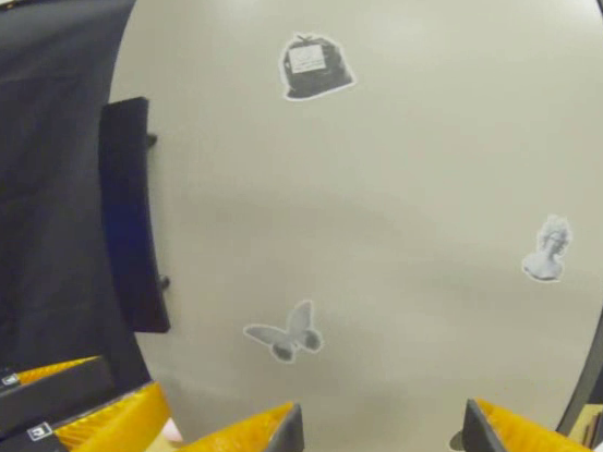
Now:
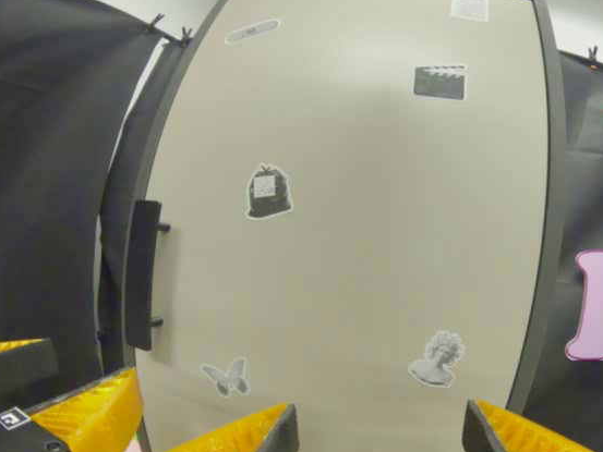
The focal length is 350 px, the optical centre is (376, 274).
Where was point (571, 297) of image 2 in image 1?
out of view
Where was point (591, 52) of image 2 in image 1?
out of view
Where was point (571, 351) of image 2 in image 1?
out of view
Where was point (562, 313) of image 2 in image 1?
out of view
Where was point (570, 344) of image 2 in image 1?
out of view
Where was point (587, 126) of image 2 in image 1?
out of view
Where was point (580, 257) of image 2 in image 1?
out of view
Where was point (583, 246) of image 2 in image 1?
out of view
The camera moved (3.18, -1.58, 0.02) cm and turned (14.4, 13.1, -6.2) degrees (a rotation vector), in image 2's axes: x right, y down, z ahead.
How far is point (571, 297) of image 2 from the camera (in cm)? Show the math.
Same point in image 1: out of view, so can't triangulate
Depth by eye ≈ 67.9 cm
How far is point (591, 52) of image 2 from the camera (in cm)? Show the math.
Same point in image 1: out of view, so can't triangulate
Depth by eye ≈ 63.6 cm
